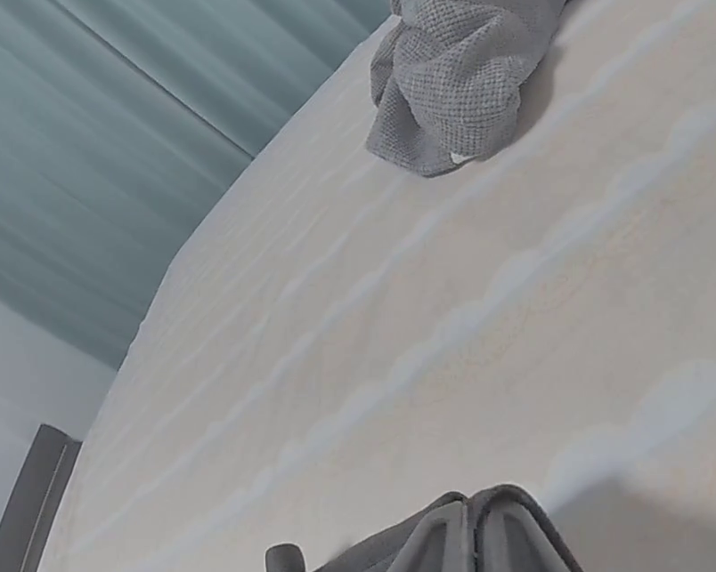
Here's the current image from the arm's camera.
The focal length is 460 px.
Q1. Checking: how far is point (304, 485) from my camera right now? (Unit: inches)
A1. approx. 7.9 inches

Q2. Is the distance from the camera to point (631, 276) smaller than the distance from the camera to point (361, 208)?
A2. yes

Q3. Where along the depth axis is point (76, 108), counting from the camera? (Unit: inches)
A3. approx. 61.0 inches

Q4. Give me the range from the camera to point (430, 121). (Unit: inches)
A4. approx. 9.1 inches

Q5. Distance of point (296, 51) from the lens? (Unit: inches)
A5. approx. 54.6 inches

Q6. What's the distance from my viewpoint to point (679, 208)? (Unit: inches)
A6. approx. 4.6 inches

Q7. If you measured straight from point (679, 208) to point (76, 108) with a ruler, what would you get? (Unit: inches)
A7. approx. 76.2 inches

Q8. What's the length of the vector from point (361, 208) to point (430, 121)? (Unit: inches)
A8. approx. 4.4 inches

